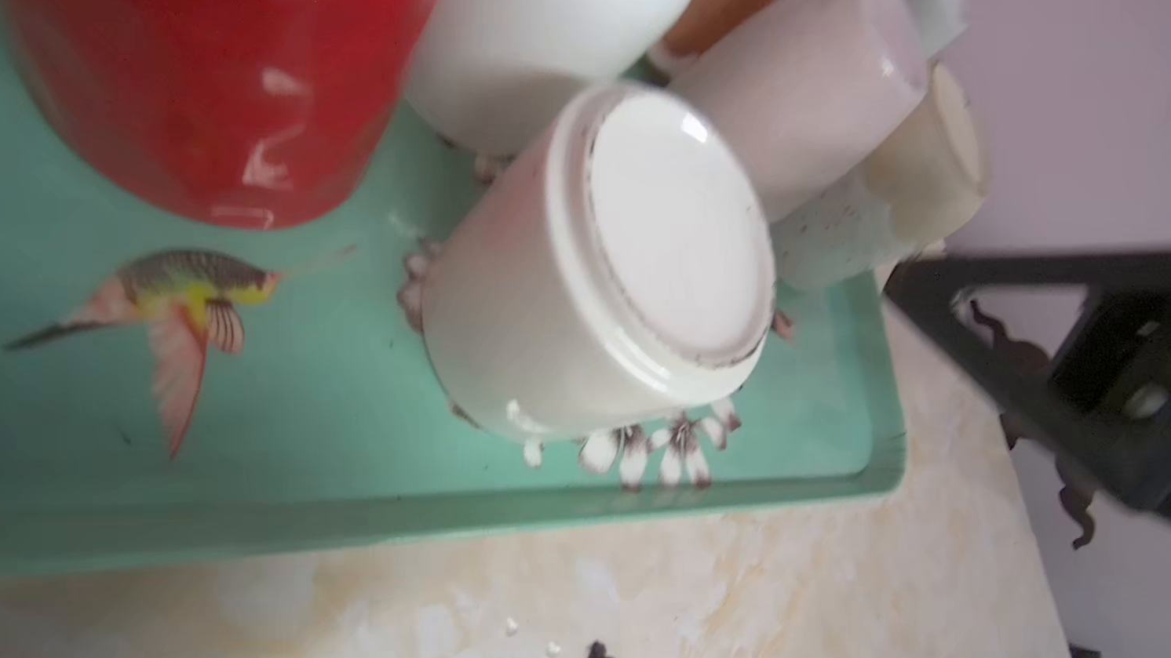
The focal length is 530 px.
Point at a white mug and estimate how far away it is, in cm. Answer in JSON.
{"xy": [600, 286], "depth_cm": 12.1}
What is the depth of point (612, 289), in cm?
11.9
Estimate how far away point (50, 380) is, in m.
0.12
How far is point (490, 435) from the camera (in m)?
0.18
